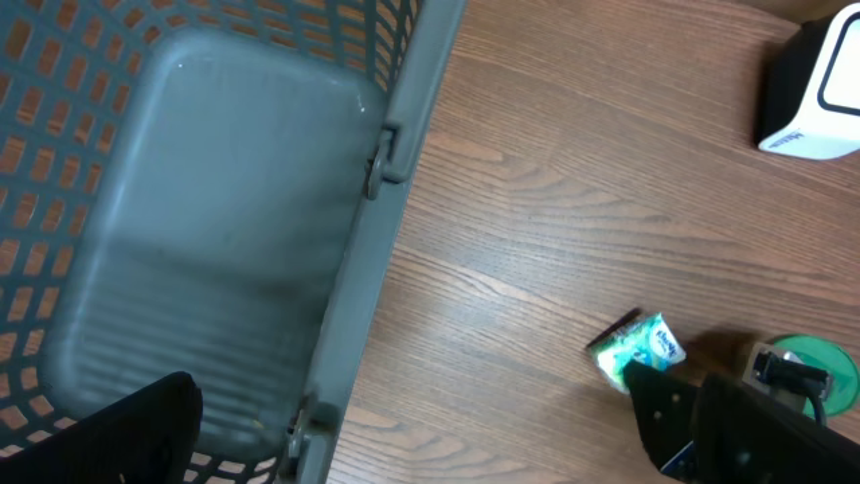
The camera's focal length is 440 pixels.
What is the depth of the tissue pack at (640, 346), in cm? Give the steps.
True span: about 7.6 cm
Edges: (601, 371), (669, 329)
Span in pixels = sqrt((669 - 601)^2 + (371 - 329)^2) = 80 px
Distance = focal length * true span / span in pixels = 440 * 7.6 / 80 = 41.8 cm
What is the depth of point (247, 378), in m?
0.39
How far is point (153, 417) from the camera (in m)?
0.08
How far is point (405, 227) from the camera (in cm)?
43.1
